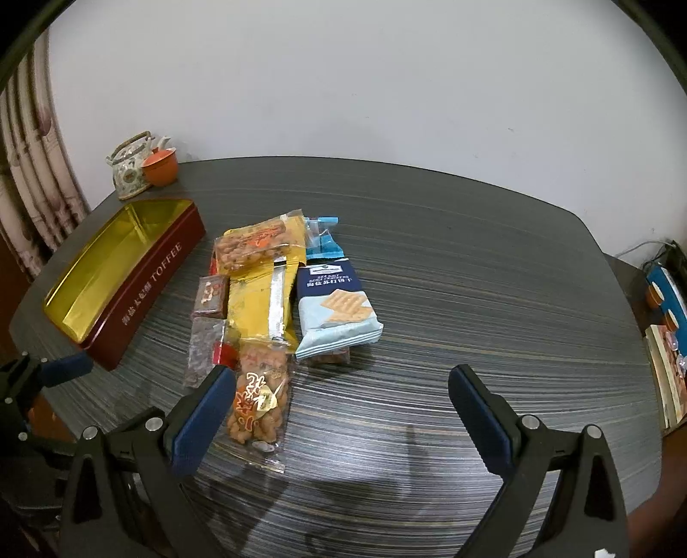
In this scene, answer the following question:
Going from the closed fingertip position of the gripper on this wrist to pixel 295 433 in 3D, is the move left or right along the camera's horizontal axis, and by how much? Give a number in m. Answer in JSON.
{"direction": "left", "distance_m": 0.034}

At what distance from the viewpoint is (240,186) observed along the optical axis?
41.2 centimetres

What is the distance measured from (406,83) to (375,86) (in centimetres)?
5.6

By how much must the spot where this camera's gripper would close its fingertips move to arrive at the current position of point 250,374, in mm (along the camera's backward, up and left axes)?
(-44, -22, 64)

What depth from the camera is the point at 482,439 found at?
0.231 feet

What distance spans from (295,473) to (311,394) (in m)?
0.06

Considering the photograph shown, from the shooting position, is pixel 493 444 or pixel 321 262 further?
pixel 321 262

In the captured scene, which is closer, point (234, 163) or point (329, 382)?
point (329, 382)

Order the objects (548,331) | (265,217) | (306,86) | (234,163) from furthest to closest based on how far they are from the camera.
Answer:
(234,163)
(306,86)
(265,217)
(548,331)

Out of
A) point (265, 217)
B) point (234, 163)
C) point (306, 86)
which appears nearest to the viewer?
point (265, 217)

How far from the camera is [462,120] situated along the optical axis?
1.213 feet

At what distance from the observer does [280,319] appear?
0.688ft

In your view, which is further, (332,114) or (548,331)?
(332,114)

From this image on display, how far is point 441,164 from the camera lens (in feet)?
1.47

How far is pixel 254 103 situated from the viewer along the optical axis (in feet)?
1.36

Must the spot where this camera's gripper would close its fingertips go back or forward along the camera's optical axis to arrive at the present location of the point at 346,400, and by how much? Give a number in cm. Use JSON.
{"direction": "forward", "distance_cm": 6.1}

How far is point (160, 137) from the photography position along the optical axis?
44.2 centimetres

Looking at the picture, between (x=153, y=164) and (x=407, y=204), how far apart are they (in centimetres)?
49.3

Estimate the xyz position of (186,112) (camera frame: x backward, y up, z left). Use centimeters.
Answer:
(-42.9, 41.5, 35.6)

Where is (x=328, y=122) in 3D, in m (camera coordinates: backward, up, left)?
(-0.431, 0.322, 0.023)

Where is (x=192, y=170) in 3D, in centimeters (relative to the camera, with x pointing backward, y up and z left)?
(-48.8, 27.6, 33.7)

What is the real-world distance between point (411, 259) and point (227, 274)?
0.20 meters

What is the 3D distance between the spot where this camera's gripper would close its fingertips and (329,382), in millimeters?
79

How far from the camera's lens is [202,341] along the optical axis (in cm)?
18.1

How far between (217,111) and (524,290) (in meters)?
0.65

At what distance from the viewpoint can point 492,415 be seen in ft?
0.23

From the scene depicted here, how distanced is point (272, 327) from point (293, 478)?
0.389 feet
